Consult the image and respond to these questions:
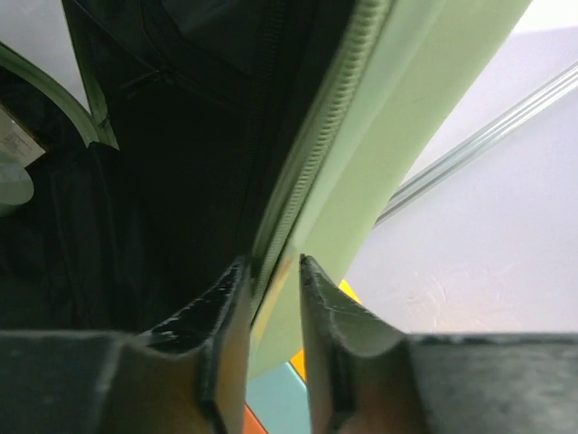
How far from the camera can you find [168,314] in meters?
0.324

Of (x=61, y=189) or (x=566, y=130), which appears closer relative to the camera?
(x=61, y=189)

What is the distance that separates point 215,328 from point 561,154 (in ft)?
2.478

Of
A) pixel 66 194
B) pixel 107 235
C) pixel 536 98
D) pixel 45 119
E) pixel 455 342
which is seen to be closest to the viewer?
pixel 455 342

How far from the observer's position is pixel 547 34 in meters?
0.689

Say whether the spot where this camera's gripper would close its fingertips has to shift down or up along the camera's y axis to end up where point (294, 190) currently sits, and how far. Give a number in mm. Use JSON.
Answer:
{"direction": "up", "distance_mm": 26}

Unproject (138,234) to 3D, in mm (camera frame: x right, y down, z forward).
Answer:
(-147, 17, 377)

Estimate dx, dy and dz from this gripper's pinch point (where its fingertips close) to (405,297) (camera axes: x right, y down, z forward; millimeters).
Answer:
(204, 119, 519)

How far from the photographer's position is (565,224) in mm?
584

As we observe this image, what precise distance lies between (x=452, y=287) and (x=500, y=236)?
0.374 feet

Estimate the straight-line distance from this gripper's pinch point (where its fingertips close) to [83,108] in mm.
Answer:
415

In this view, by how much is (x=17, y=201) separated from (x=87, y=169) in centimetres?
7.4

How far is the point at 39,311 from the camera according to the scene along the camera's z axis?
1.085 feet

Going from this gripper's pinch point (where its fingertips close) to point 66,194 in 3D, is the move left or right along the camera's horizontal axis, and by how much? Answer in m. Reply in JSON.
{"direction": "left", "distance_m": 0.230}

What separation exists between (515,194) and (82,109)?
66.4 centimetres

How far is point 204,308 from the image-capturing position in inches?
3.57

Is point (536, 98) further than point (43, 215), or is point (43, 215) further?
point (536, 98)

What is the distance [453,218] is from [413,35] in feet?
2.148

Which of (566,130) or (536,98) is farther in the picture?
(536,98)

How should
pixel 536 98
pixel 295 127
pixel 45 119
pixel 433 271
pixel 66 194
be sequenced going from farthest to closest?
1. pixel 536 98
2. pixel 433 271
3. pixel 45 119
4. pixel 66 194
5. pixel 295 127

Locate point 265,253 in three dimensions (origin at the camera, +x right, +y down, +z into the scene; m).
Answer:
(-0.008, 0.013, 0.142)

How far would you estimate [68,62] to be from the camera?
1.626 ft

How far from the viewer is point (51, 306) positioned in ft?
1.107

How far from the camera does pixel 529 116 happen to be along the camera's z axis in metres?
0.735

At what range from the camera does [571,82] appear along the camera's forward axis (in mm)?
719

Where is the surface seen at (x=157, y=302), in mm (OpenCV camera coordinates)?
(-112, 73, 330)
